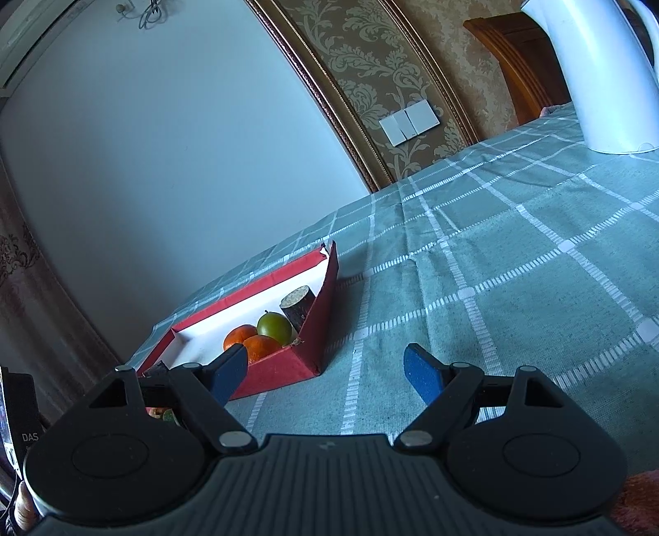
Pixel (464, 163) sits 48.7 cm from the camera.
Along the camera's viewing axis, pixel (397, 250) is 33.9 cm out.
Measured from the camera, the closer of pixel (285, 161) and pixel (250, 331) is pixel (250, 331).
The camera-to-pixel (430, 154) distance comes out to 83.5 cm.
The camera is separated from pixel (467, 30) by 73.6 cm.
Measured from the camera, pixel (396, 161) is 83.8 cm away.
